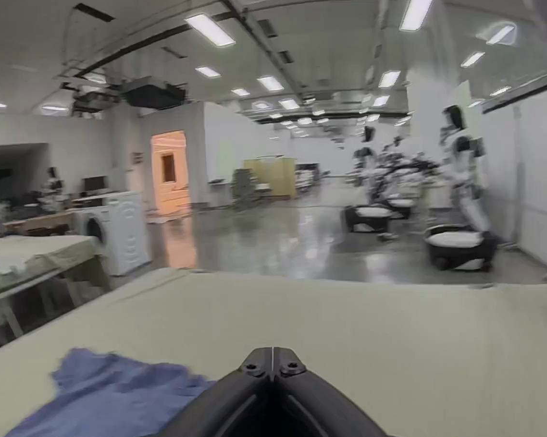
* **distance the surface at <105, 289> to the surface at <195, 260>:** 4.4 feet
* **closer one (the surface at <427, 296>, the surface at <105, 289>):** the surface at <427, 296>
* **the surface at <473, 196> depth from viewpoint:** 6.9 feet
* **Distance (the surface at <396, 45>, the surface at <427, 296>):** 24.5 feet
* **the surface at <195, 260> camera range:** 10.4 feet
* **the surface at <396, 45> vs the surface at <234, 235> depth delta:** 4.6 feet
